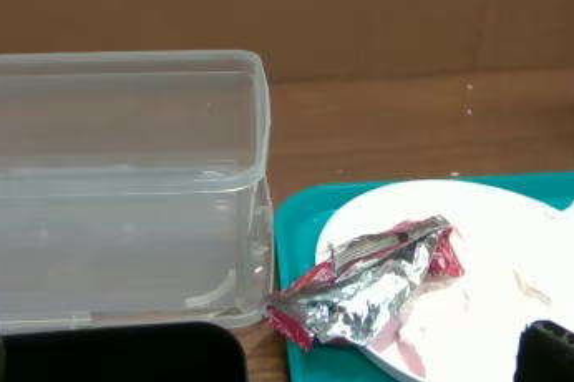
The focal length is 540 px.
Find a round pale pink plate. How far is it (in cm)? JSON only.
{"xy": [490, 213], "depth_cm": 37.5}
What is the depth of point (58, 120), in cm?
43.1
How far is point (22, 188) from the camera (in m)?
0.256
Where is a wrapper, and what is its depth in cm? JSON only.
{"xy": [350, 293], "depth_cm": 27.2}
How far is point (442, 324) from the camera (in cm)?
29.9
